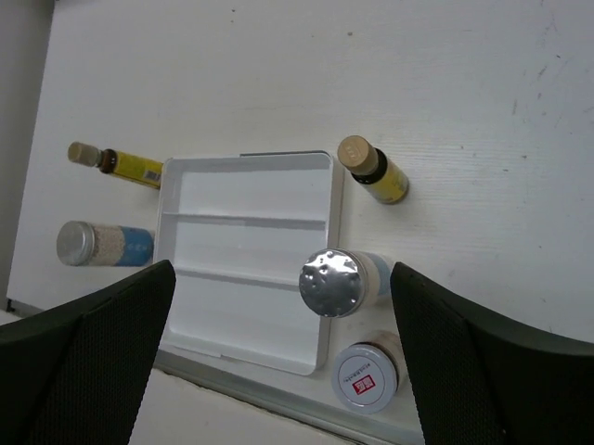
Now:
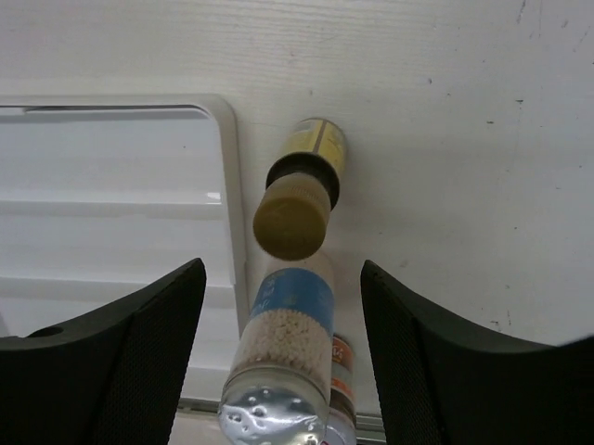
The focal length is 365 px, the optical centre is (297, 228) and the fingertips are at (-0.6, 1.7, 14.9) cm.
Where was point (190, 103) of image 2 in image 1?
[321, 149]
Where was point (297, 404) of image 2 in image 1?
[348, 262]
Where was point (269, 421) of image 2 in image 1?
[329, 275]
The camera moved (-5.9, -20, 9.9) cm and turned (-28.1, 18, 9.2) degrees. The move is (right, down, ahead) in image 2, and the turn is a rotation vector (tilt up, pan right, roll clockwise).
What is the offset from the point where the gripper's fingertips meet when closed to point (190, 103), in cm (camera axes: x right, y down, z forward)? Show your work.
In image 1: (321, 149)
Lens distortion: small
Without the rotation = (321, 149) rotated by (28.1, -18, -9.2) degrees = (156, -85)
Parallax in y = -85 - 103 = -188 px
Pixels from centre = -85 - 228 = -313 px
Depth = (focal length * move down - pixels from centre * move ahead) / parallax = (365 * (-20) - (-313) * 9.9) / (-188) = (-7300 - (-3098.7)) / (-188) = -4201.3 / (-188) = 22.3 cm
Right of the camera = (x - centre x) * depth / focal length = (190 - 297) * 22.3 / 365 = -6.5 cm
Down from the camera = (y - centre y) * depth / focal length = (103 - 228) * 22.3 / 365 = -7.6 cm
From the fingertips = (right, down, depth) - fingertips = (-6.5, -7.6, 22.3) - (-0.6, 1.7, 14.9) = (-5.9, -9.3, 7.4) cm
Would closing now pinch that exact spot? no
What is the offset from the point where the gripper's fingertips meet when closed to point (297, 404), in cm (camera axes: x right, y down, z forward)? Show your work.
In image 1: (348, 262)
Lens distortion: small
Without the rotation = (348, 262) rotated by (28.1, -18, -9.2) degrees = (219, 74)
Parallax in y = 74 - 404 = -330 px
Pixels from centre = 74 - 228 = -154 px
Depth = (focal length * move down - pixels from centre * move ahead) / parallax = (365 * (-20) - (-154) * 9.9) / (-330) = (-7300 - (-1524.6)) / (-330) = -5775.4 / (-330) = 17.5 cm
Right of the camera ~ 0.0 cm
Down from the camera ~ 8.6 cm
From the fingertips = (right, down, depth) - fingertips = (0.0, 8.6, 17.5) - (-0.6, 1.7, 14.9) = (0.6, 6.9, 2.6) cm
Would closing now pinch that exact spot? no
